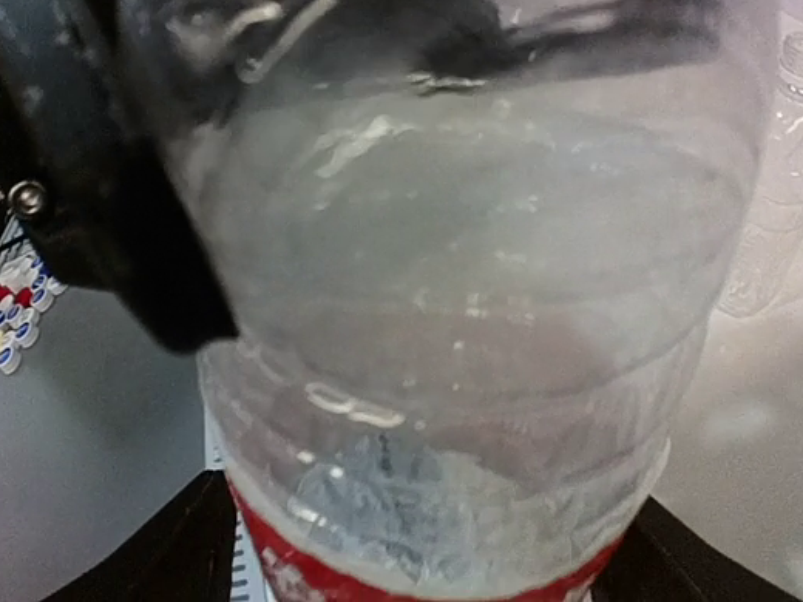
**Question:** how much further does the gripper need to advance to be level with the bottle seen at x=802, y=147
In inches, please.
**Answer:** approx. 6.1 in

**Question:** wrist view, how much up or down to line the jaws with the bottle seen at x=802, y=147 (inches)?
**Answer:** 1.4 in up

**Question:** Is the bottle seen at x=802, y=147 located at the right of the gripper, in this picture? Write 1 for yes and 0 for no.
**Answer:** 1

